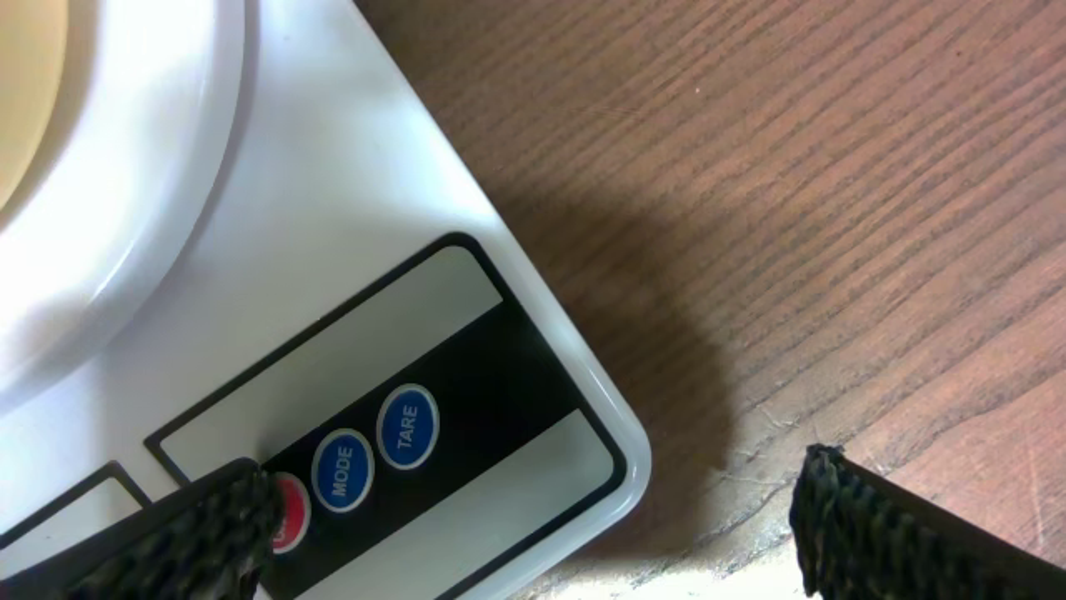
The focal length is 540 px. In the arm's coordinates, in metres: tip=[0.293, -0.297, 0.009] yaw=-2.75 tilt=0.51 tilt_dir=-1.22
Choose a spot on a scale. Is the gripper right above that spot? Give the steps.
Scale: pixel (350, 347)
Where the gripper would land: (531, 487)
Error right in the image ≈ -0.031 m
Error up in the image ≈ 0.025 m
Image right, in the arm's axes = (cos(yaw), sin(yaw)) = (cos(-2.75), sin(-2.75)) = (-0.924, -0.382)
Image up, in the arm's axes = (-sin(yaw), cos(yaw)) = (0.382, -0.924)
Move = error right × image right + error up × image up = -0.031 × (-0.924, -0.382) + 0.025 × (0.382, -0.924) = (0.038, -0.011) m
New position = tip + move = (0.293, -0.297) + (0.038, -0.011) = (0.331, -0.308) m
Distance to move = √(0.038² + (-0.011)²) = 0.040 m
Lined up (within 0.02 m)? 0.040 ≥ 0.02, so no
